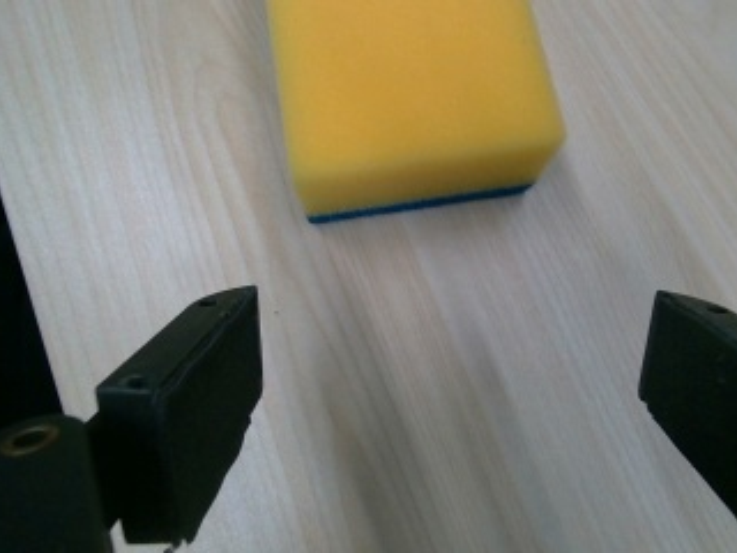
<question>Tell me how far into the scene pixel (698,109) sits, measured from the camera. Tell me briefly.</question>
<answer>Its depth is about 160 millimetres.</answer>
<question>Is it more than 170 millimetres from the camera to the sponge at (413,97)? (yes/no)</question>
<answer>no</answer>
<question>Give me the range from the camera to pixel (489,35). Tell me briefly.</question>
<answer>The camera is 127 millimetres from pixel (489,35).</answer>
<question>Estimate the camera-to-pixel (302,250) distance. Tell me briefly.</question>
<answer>Its depth is about 152 millimetres.</answer>
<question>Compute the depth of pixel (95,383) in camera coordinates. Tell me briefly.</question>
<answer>The camera is 145 millimetres from pixel (95,383).</answer>
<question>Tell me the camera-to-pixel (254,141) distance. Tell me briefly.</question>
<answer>Estimated at 159 millimetres.</answer>
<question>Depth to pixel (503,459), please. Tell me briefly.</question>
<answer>It's about 139 millimetres away.</answer>
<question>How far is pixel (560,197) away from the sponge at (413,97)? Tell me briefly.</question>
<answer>Just about 61 millimetres.</answer>
